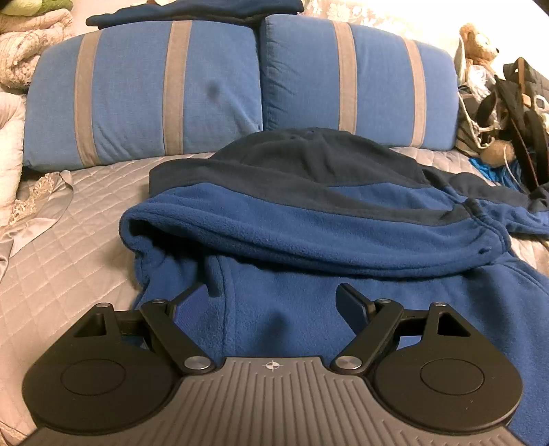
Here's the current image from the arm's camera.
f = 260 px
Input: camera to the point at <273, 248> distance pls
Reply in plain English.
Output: Roughly 0.22 m from the viewpoint.
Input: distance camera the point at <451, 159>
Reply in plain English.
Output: It's roughly 0.57 m from the lens.
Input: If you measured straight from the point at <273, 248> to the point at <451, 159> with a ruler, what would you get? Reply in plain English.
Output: 0.65 m or so.
